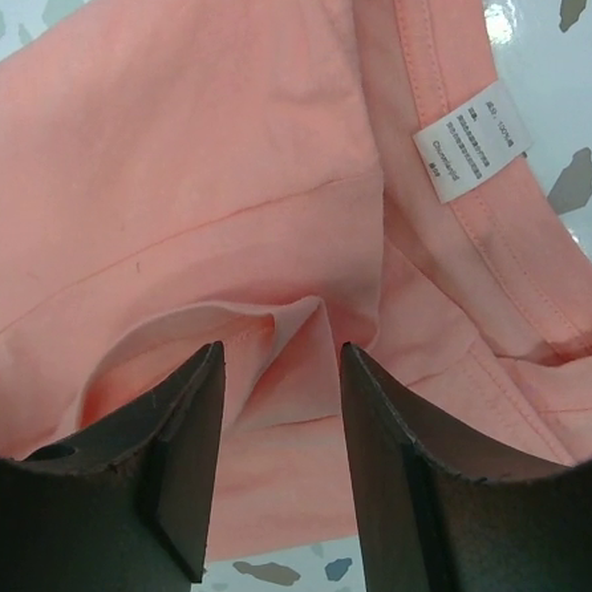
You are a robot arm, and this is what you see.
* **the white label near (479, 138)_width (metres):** 0.033
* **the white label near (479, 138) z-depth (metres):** 0.174
